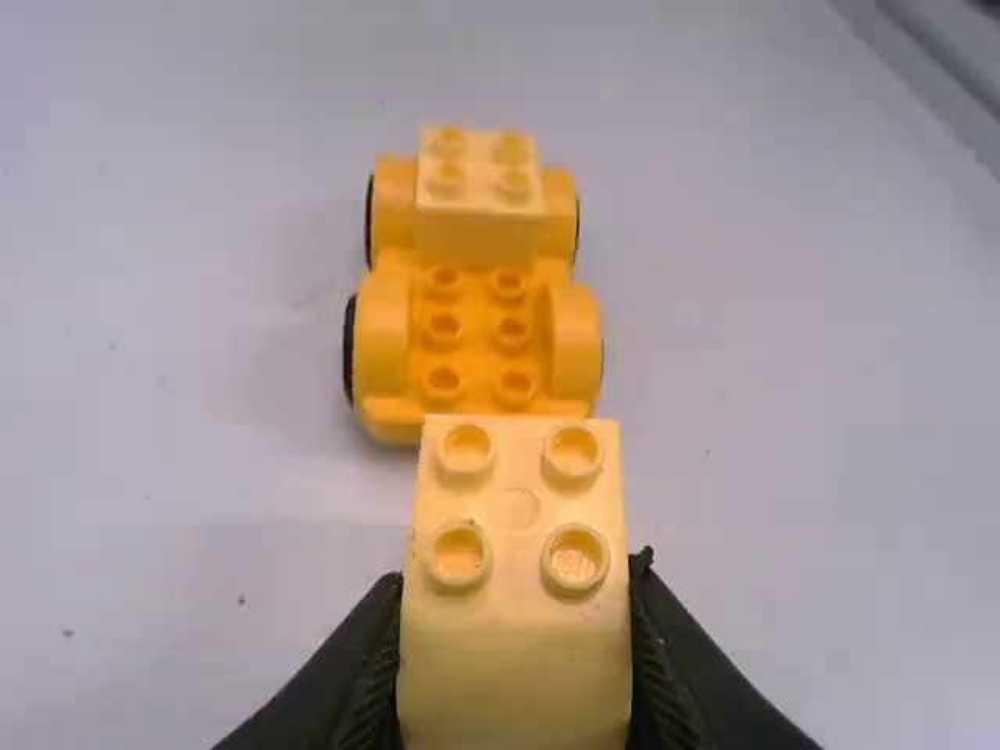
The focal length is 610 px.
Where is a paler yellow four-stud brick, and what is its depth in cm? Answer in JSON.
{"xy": [516, 636], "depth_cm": 8.2}
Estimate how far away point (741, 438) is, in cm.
16.7
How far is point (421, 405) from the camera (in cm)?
13.6
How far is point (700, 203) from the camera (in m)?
0.229
